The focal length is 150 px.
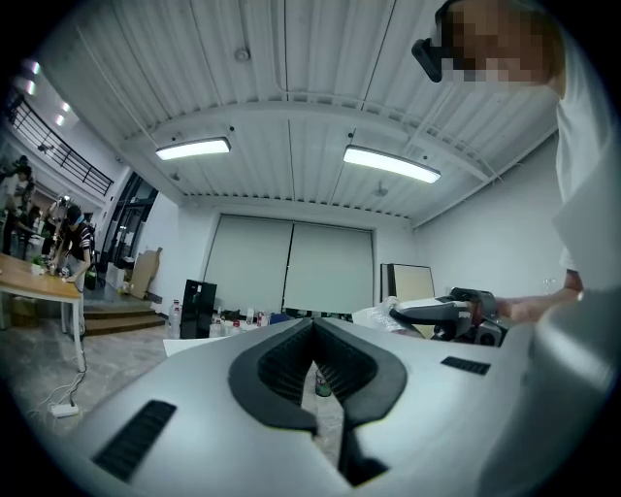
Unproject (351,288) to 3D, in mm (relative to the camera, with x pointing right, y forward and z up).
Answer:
(872, 3088, -899)

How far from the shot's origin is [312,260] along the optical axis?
3218mm

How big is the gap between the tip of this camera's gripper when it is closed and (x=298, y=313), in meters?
3.148

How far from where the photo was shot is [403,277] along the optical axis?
2.644 metres

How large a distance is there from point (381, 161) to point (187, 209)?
442.0cm

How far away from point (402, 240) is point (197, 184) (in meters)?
5.002

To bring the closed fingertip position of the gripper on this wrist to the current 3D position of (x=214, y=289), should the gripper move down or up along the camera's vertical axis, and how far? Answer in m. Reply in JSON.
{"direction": "down", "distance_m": 0.769}

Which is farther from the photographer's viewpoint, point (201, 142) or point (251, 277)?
point (251, 277)

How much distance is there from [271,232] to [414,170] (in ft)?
9.667

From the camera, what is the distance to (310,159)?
2016 mm

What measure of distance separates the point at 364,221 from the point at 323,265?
1.367 metres

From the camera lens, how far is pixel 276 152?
1922 mm

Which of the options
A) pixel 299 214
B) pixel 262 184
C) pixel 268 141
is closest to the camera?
pixel 268 141

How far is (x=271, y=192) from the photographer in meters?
2.961

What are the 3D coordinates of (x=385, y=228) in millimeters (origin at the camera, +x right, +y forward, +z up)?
(1772, 3297, 459)

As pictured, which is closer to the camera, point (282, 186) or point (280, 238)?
point (282, 186)

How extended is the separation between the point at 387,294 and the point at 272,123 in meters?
3.475

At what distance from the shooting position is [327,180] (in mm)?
2437

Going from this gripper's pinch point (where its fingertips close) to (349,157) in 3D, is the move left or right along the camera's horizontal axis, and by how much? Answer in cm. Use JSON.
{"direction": "right", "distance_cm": 40.8}

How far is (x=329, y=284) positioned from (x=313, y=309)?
0.612 meters

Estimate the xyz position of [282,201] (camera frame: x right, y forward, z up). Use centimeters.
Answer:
(-65.3, 320.4, 104.8)

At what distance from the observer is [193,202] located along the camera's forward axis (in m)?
3.062

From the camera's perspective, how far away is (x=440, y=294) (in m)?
2.391

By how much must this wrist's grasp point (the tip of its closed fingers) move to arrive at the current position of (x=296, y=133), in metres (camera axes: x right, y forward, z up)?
(-0.203, 1.478, 1.507)

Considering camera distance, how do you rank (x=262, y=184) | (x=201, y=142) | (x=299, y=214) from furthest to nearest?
(x=299, y=214), (x=262, y=184), (x=201, y=142)

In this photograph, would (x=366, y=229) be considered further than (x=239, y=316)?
Yes

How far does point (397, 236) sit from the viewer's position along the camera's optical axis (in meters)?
3.270
